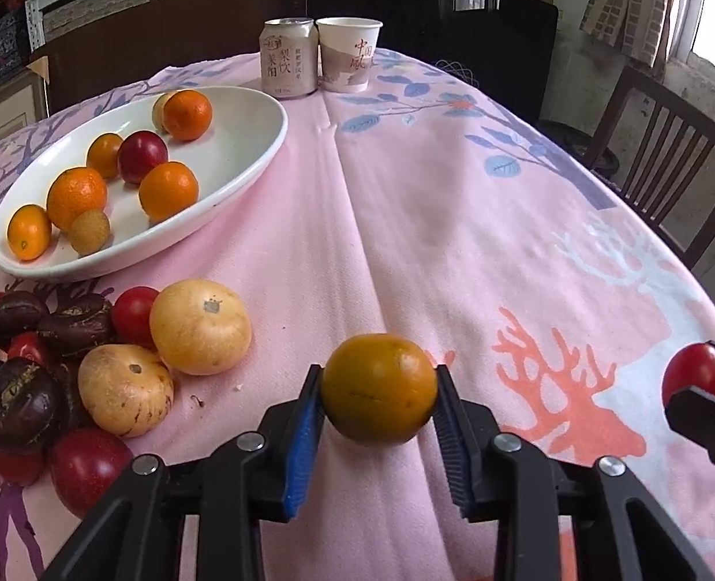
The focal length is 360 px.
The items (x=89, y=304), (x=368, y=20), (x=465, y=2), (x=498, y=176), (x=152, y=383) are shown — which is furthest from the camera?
(x=465, y=2)

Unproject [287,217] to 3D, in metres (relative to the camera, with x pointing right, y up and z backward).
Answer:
(-0.043, 0.045, -0.212)

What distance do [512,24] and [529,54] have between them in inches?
6.02

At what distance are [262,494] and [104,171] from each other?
0.273m

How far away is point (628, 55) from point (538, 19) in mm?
375

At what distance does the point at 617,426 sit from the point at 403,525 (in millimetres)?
112

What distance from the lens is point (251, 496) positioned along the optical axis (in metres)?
0.066

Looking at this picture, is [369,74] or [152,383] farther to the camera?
[369,74]

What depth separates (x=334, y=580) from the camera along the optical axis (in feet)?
0.298

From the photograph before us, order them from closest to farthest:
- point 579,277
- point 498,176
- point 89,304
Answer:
point 89,304
point 579,277
point 498,176

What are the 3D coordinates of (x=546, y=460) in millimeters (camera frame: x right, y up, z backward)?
(43, -40, -67)

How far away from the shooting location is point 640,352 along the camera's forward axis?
0.152 m

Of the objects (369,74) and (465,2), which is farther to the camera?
(465,2)

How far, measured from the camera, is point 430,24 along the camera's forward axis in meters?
2.040

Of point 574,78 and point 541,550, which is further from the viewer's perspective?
point 574,78

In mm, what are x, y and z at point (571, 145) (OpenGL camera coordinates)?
(780, 536, -1054)

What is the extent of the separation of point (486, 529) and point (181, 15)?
124.3cm

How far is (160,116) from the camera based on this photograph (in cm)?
26.1

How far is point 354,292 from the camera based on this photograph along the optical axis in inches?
6.85

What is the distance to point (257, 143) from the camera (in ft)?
0.797

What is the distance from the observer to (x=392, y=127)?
290 millimetres

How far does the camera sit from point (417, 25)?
81.10 inches

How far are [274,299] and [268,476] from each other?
10.8 centimetres
